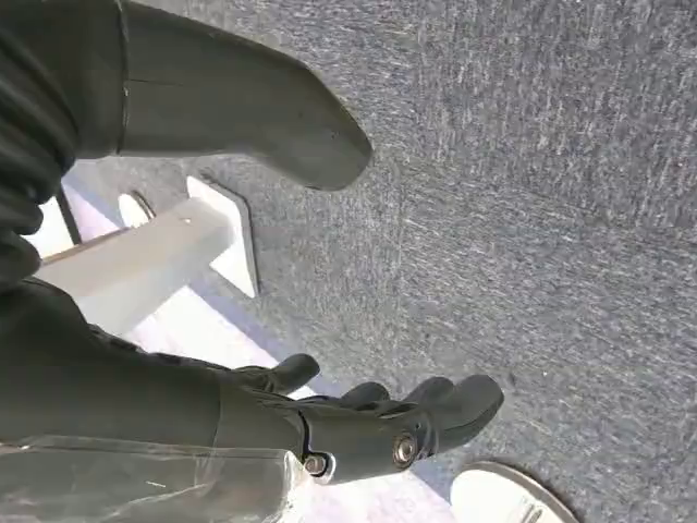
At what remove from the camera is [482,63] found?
1.800 ft

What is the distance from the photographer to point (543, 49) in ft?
1.626

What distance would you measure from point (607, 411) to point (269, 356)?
0.891 m

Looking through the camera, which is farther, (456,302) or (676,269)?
(456,302)

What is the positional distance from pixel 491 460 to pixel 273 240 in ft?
2.030

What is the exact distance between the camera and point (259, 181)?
975mm

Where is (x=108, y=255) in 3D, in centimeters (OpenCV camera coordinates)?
(-49.5, -1.2, 98.9)

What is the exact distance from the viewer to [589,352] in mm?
612

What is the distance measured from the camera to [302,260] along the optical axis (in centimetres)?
99.2

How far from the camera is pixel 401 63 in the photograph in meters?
0.625

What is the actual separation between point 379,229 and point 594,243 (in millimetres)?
344

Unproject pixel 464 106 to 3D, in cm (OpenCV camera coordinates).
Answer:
(14.6, -19.5, 58.8)

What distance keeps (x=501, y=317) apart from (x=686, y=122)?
0.348m

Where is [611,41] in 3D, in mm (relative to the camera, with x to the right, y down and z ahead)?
(258, -215, 450)

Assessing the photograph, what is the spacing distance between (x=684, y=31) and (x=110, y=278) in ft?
3.176

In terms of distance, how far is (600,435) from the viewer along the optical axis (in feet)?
2.156

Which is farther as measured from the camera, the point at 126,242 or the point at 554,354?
the point at 126,242

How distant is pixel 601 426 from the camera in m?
0.648

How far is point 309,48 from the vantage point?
727 millimetres

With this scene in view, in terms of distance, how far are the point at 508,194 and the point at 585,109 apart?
0.139 metres

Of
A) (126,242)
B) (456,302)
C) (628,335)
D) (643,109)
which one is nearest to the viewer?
(643,109)

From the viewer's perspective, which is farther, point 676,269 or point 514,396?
point 514,396

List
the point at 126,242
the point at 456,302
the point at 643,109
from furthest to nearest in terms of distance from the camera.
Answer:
the point at 126,242
the point at 456,302
the point at 643,109
